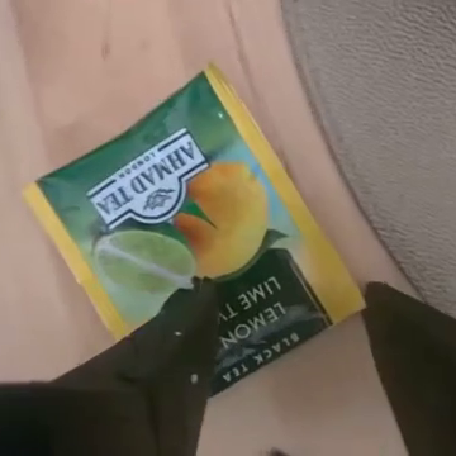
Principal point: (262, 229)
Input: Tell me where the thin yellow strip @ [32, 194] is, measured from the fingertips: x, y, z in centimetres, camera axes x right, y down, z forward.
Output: (-7.4, -2.8, 0.6)
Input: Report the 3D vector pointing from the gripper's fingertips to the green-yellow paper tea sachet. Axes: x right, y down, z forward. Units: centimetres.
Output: (-3.3, -2.4, 0.1)
